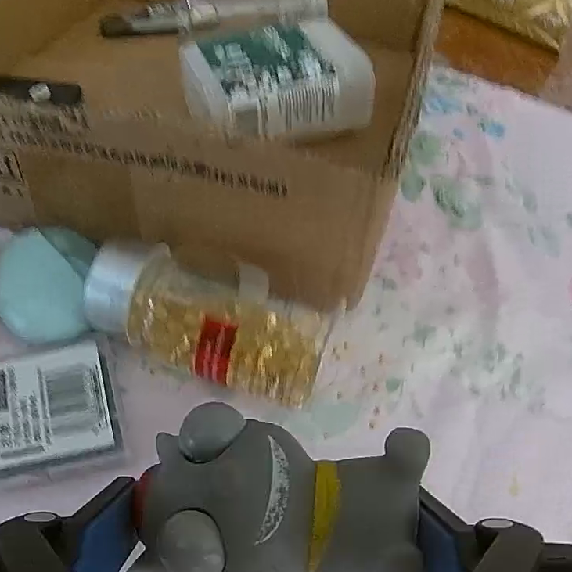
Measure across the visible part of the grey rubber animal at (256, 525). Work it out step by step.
Physical span ≈ 6.1 cm
Edges: (135, 509), (417, 547)
Span in pixels = √((417 - 135)² + (547 - 509)²) = 285 px
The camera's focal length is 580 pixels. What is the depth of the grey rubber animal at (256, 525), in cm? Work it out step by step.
Depth = focal length · physical span / span in pixels = 580 · 6.1 / 285 = 12.4 cm
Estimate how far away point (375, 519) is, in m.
0.117
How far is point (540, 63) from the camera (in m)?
0.418
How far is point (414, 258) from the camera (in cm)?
27.3
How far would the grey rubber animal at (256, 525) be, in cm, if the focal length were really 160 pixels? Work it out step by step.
Depth = focal length · physical span / span in pixels = 160 · 6.1 / 285 = 3.4 cm
